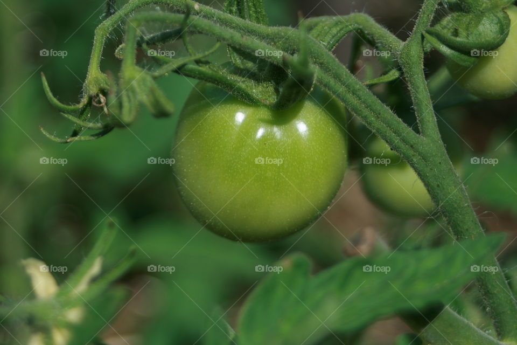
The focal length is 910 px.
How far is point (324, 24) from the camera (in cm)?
23.4
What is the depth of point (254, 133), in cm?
23.0
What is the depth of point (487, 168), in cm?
28.6
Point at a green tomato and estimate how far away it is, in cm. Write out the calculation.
Position in the image: (258, 163)
Opposite edges: (174, 164), (345, 161)
Size in pixels = sqrt((345 - 174)^2 + (164 - 161)^2) = 171 px
Real size: about 4.4 cm
Distance = focal length * real size / size in pixels = 910 * 4.4 / 171 = 23.4 cm
